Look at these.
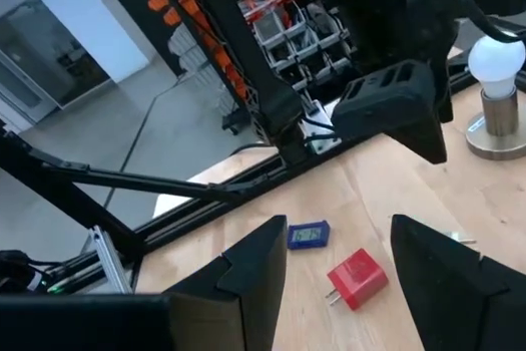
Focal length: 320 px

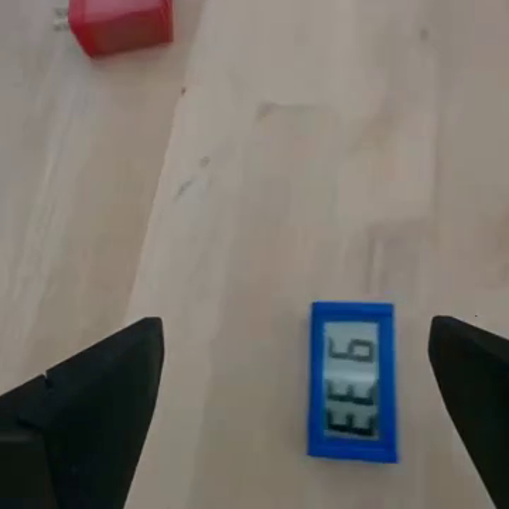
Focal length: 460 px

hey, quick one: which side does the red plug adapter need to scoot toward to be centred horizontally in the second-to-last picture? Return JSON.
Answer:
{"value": "left"}
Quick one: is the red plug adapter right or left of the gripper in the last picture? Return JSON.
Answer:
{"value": "left"}
